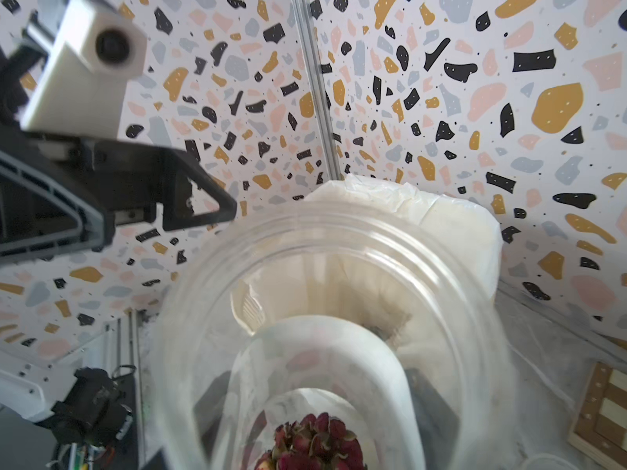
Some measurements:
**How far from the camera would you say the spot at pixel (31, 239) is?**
I'd estimate 12.8 cm.

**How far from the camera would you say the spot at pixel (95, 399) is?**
I'd estimate 45.8 cm.

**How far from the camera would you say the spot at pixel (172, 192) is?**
I'd estimate 20.8 cm.

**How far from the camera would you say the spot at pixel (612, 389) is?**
I'd estimate 35.5 cm.

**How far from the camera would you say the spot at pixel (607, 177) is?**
I'd estimate 35.4 cm.

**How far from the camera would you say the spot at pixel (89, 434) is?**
I'd estimate 45.5 cm.

